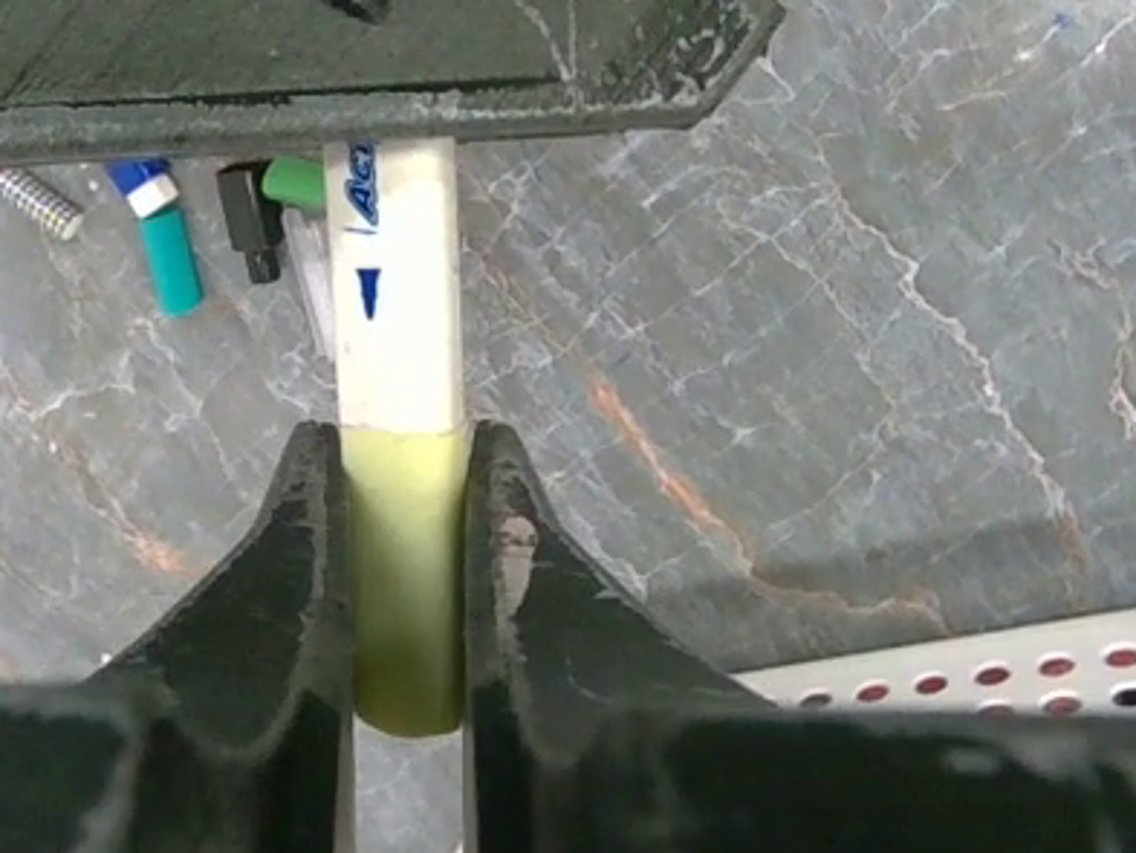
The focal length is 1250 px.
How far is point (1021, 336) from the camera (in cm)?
29.7
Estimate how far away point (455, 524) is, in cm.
10.9
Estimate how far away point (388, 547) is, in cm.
10.3
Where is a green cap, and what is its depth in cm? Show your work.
Position in the image: (166, 226)
Endpoints: (159, 212), (183, 313)
Span in pixels = √((183 - 159)² + (313 - 212)²) = 104 px
Real span ≈ 3.0 cm
Depth = focal length × real span / span in pixels = 1250 × 3.0 / 104 = 36.1 cm
